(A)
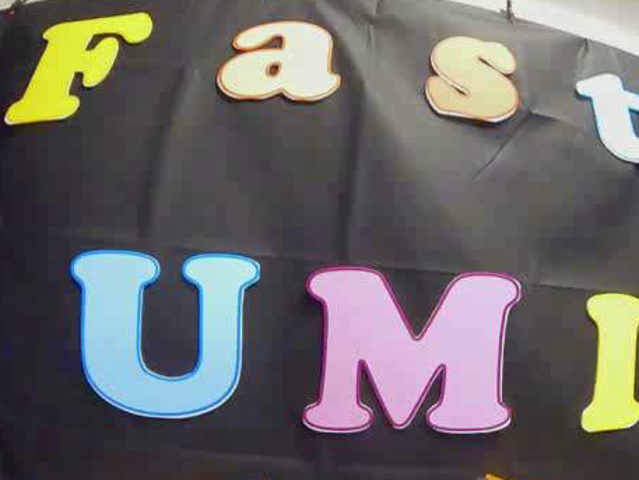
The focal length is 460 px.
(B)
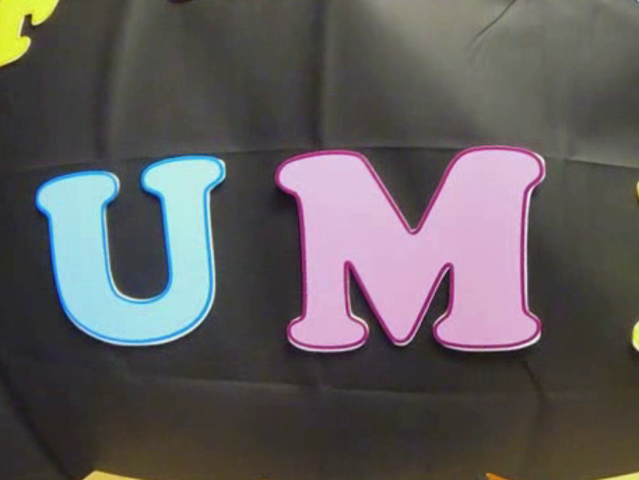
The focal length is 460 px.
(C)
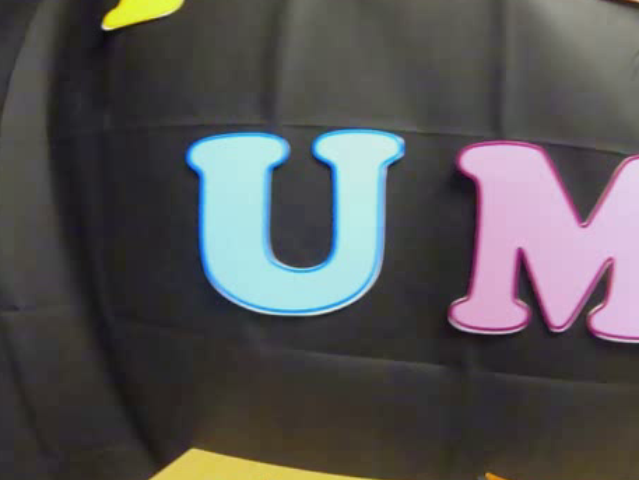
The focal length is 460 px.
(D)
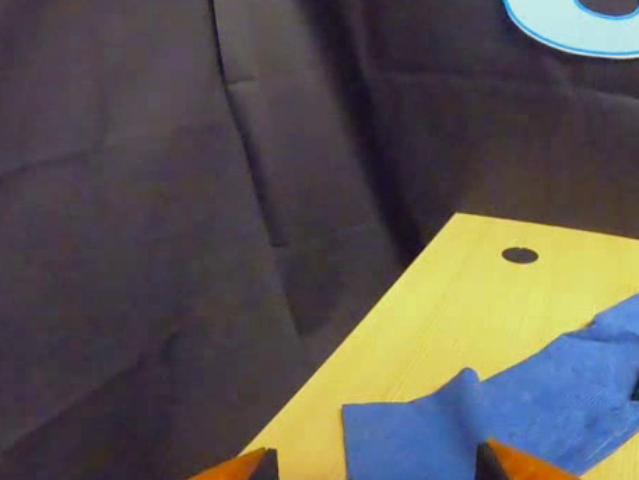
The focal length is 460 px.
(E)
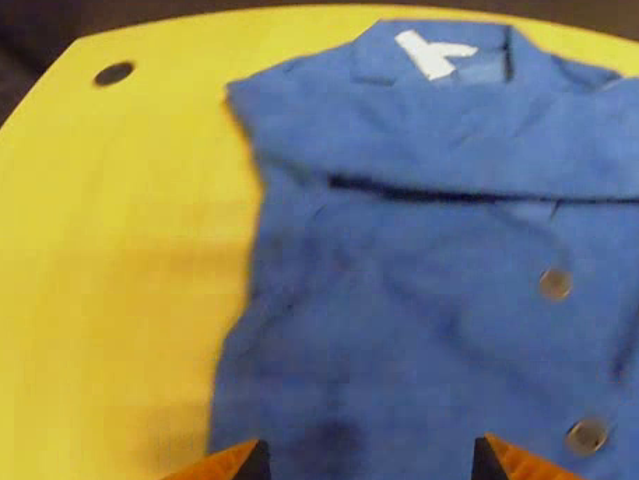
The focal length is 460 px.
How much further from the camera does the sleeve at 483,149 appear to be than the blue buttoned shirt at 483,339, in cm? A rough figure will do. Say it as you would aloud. nine centimetres
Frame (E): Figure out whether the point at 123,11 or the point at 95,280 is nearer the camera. the point at 95,280
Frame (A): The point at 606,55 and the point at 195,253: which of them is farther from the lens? the point at 606,55
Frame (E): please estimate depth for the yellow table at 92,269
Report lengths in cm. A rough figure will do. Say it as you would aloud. thirty-two centimetres
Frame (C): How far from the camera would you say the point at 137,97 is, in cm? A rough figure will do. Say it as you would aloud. seventy-seven centimetres
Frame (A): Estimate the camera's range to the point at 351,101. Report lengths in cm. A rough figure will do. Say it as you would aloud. eighty-one centimetres
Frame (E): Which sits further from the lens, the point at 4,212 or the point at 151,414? the point at 4,212
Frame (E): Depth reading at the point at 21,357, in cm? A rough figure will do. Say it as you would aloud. twenty-eight centimetres
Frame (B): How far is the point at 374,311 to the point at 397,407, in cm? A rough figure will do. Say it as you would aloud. seventeen centimetres
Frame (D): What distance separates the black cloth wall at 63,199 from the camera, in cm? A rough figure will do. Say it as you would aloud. fifty-seven centimetres
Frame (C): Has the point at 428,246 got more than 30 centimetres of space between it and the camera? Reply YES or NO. YES
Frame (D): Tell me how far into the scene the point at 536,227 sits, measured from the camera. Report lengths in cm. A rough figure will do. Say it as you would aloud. seventy-two centimetres
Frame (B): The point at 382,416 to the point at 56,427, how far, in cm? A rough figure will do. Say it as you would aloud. sixty-nine centimetres
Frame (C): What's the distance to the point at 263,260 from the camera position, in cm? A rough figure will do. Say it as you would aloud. sixty-nine centimetres
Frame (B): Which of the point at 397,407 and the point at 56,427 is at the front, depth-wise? the point at 397,407
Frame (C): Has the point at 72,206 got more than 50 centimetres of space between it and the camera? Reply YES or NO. YES
